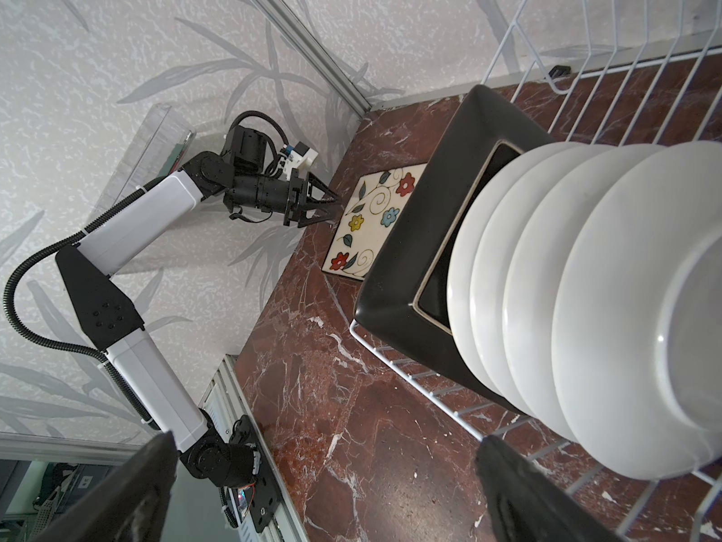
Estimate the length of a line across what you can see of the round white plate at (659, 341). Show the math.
Physical size ≈ 18.3 cm
Edge pixels: (659, 152), (659, 478)
Apparent size = 478 - 152 = 326 px
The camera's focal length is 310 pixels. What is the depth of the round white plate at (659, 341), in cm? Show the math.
Depth = focal length · physical size / apparent size = 310 · 18.3 / 326 = 17.4 cm
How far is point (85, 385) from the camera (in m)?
0.698
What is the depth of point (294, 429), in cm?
54.3
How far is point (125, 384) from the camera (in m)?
0.432
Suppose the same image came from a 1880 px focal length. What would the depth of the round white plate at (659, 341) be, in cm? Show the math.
Depth = focal length · physical size / apparent size = 1880 · 18.3 / 326 = 105.5 cm
